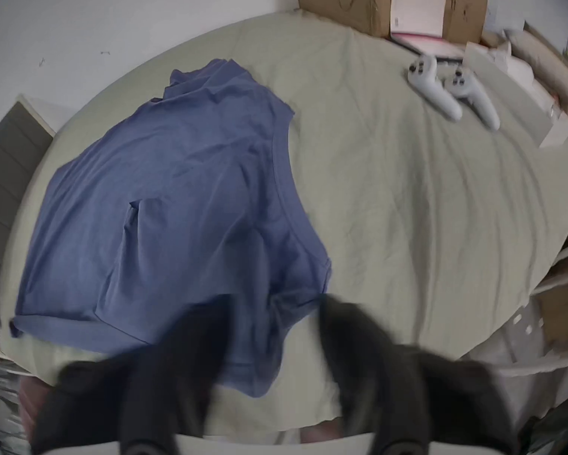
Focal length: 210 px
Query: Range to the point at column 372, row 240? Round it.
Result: roughly 18 centimetres
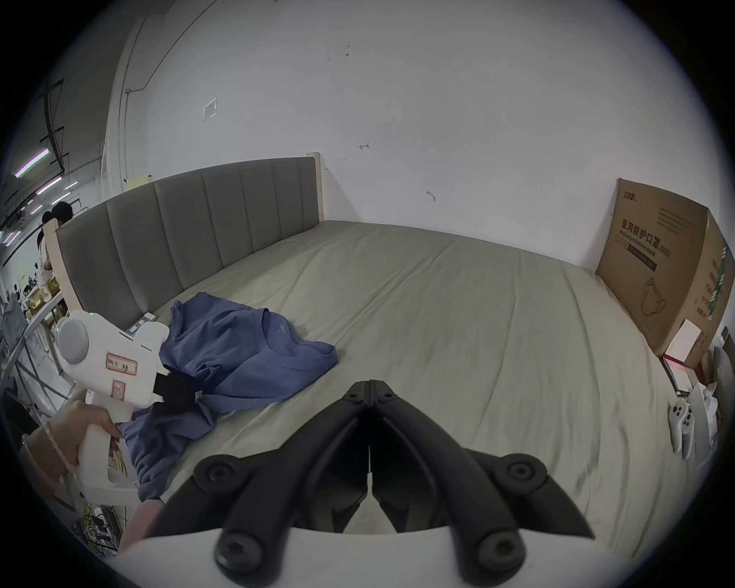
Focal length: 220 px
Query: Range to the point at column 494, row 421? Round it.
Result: roughly 23 centimetres
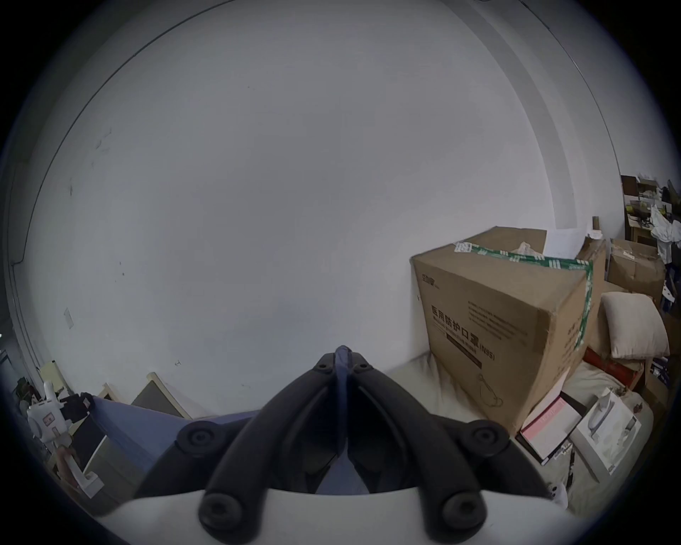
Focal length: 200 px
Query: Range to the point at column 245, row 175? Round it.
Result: roughly 65 centimetres
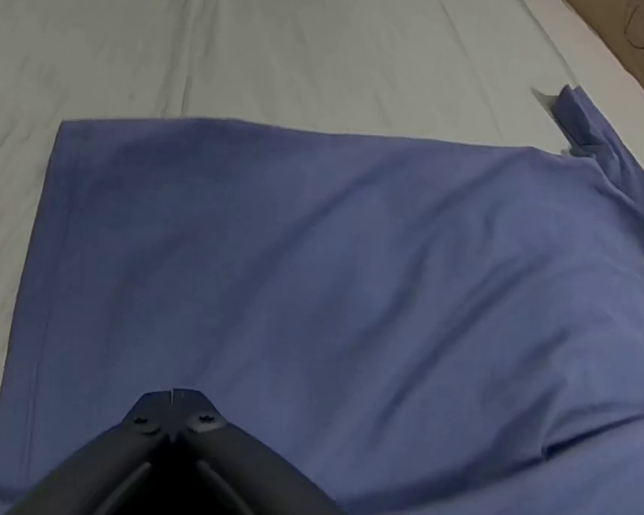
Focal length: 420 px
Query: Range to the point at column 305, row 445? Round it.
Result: roughly 19 centimetres
